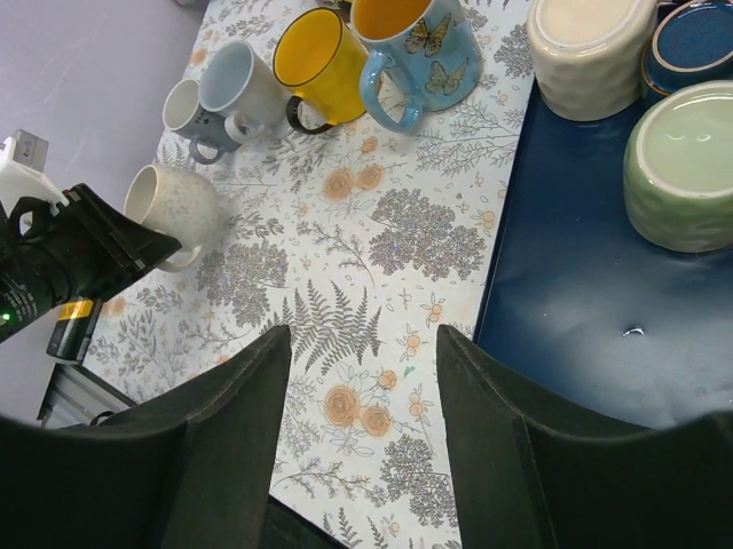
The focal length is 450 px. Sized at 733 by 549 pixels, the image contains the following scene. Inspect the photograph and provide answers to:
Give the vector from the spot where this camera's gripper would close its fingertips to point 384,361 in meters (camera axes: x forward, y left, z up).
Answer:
(0.277, -0.018, -0.059)

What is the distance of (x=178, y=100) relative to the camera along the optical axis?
1.816ft

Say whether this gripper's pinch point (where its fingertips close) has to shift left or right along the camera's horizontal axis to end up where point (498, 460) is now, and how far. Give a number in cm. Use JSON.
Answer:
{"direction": "right", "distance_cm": 2.4}

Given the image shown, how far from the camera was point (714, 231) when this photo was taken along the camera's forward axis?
0.918ft

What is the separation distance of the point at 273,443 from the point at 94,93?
0.737 m

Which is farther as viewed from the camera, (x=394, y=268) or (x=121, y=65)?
(x=121, y=65)

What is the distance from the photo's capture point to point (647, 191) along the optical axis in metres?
0.269

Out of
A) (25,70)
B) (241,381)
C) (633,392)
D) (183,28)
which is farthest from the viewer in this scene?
(183,28)

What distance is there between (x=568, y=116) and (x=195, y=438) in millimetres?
403

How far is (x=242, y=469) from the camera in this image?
0.094 metres

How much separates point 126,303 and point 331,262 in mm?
366

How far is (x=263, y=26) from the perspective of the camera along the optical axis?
0.635 meters

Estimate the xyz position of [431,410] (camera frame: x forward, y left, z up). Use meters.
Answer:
(0.394, -0.056, -0.114)

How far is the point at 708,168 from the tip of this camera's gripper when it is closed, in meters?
0.234

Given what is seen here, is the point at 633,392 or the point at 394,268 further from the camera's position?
the point at 394,268

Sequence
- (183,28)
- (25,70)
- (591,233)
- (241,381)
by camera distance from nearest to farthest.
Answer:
(241,381) → (591,233) → (25,70) → (183,28)

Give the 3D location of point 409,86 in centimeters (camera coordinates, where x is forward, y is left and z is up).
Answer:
(41.4, -3.9, 17.8)

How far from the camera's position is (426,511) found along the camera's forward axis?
0.377m

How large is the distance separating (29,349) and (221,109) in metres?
0.494

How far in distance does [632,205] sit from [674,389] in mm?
130

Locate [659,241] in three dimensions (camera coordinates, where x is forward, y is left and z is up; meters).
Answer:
(0.324, -0.213, 0.027)

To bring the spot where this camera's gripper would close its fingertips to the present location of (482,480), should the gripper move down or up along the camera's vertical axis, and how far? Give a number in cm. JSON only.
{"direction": "down", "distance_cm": 2.1}

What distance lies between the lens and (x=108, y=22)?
0.661m

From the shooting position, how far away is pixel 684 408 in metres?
0.302

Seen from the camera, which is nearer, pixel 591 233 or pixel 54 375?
pixel 591 233

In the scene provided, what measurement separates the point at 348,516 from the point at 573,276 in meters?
0.291

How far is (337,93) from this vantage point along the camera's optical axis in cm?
46.1
